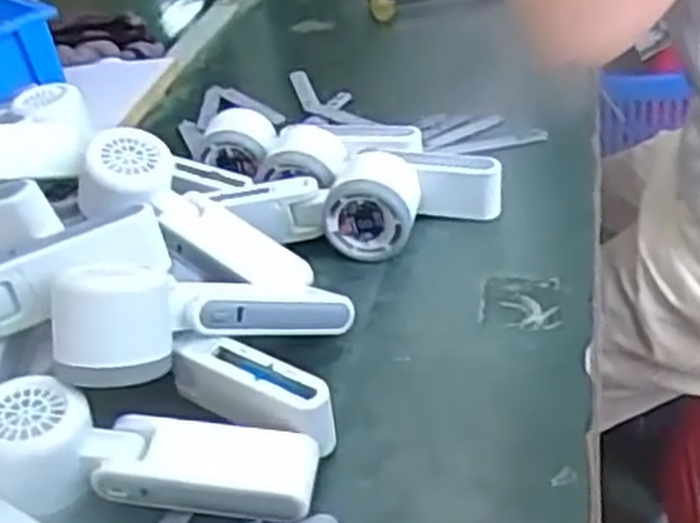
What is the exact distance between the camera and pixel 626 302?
899 millimetres

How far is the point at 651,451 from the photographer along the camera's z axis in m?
1.300

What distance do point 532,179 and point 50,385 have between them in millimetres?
375

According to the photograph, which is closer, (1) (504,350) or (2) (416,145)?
(1) (504,350)

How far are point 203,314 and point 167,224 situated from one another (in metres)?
0.114

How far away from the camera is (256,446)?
1.517 ft

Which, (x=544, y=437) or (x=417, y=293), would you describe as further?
(x=417, y=293)

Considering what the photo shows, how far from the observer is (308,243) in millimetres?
628

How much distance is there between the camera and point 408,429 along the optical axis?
1.582ft

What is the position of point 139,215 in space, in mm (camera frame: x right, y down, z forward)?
(-116, -25, 511)

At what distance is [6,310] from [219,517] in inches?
6.33

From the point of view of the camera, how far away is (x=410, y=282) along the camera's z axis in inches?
22.98

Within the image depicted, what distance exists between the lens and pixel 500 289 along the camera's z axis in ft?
1.863

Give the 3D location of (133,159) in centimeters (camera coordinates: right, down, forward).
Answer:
(-13.8, -6.5, 59.0)

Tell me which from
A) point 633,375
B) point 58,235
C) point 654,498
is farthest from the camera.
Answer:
point 654,498

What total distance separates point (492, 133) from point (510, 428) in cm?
32.0

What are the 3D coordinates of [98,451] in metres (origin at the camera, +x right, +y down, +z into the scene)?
(-0.122, 0.092, 0.451)

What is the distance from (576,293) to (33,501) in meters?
0.322

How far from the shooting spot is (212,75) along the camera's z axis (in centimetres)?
92.6

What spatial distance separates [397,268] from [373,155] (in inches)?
3.20

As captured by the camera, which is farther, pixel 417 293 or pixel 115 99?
pixel 115 99

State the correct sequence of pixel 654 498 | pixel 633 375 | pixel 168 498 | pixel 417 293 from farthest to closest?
pixel 654 498 > pixel 633 375 > pixel 417 293 > pixel 168 498

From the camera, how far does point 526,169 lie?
2.252 ft
